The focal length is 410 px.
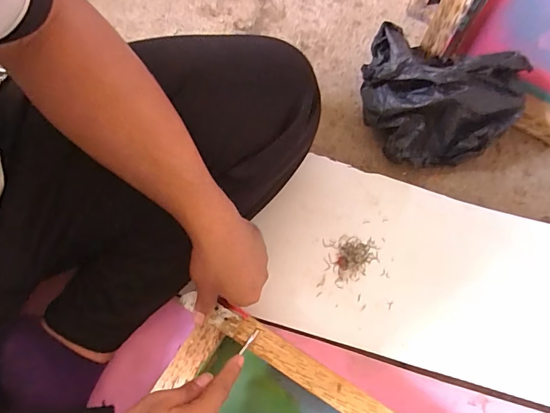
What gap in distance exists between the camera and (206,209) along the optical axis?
0.37 metres

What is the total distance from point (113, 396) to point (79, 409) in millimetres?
45

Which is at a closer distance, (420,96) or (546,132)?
(420,96)

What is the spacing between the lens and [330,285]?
530 mm

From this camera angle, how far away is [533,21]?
1.554 feet

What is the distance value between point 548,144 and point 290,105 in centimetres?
40.0

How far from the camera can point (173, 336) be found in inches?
20.40

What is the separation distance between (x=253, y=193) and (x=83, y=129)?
187 millimetres

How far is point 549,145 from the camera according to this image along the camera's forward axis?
1.876ft

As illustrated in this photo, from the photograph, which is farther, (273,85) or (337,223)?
(337,223)

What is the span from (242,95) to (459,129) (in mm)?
288

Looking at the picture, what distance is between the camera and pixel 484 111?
1.630 feet

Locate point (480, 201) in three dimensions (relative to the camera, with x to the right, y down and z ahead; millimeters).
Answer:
(284, -7, 553)

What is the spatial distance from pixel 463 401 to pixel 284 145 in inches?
14.71

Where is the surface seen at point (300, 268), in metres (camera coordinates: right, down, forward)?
(0.034, 0.082, 0.538)

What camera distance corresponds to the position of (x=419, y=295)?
52.4 cm

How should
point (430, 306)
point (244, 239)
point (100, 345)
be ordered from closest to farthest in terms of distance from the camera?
point (244, 239) < point (100, 345) < point (430, 306)

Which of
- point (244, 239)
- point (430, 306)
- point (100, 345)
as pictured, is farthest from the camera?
point (430, 306)

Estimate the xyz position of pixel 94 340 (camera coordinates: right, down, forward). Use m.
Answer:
(-0.206, 0.153, 0.468)

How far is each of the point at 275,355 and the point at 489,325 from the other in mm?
278

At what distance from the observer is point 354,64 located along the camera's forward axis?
630 mm

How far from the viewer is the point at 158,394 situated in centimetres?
38.9
